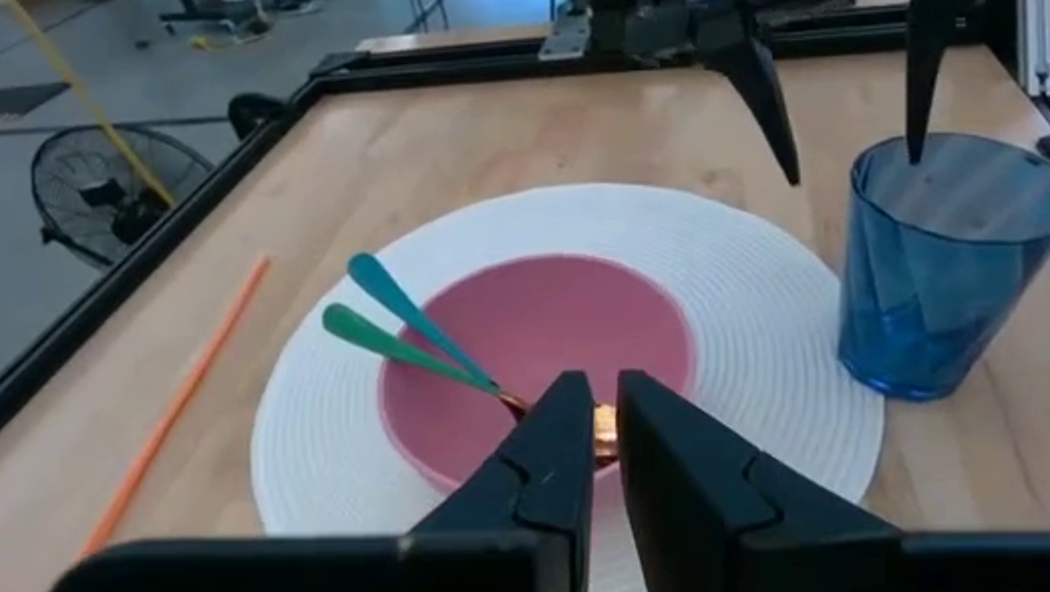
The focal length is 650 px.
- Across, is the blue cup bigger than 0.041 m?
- Yep.
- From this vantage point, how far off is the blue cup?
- 0.31 m.
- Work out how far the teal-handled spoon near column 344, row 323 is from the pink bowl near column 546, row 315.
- 0.11 m.
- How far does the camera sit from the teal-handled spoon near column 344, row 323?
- 0.31 m.
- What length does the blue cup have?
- 0.13 m.
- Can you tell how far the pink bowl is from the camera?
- 0.36 m.
